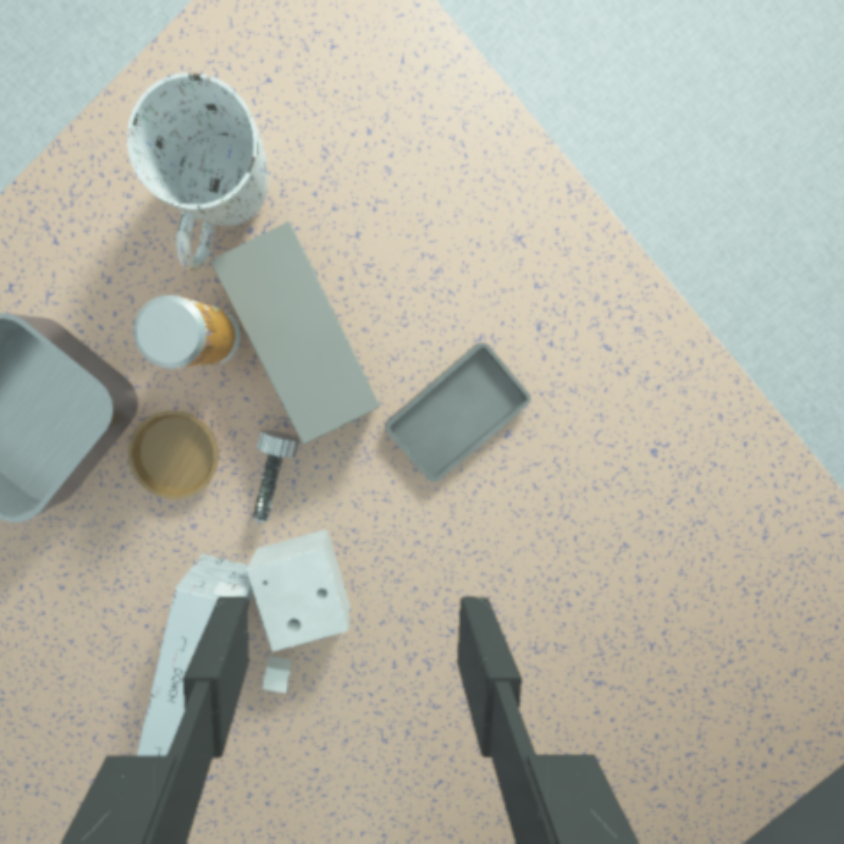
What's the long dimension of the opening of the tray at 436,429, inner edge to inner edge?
12cm.
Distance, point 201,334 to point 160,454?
19cm.
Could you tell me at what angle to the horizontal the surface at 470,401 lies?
0 degrees.
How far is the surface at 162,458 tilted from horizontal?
0 degrees.
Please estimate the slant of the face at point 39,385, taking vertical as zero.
90 degrees.
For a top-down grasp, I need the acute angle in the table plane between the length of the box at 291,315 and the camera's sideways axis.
65 degrees.
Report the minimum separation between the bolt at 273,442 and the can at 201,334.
7cm.
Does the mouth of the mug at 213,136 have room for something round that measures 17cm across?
No.
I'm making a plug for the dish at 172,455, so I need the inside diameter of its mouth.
8cm.
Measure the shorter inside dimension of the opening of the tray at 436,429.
7cm.
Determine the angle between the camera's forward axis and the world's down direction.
9 degrees.
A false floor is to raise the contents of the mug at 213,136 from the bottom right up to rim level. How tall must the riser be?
10cm.
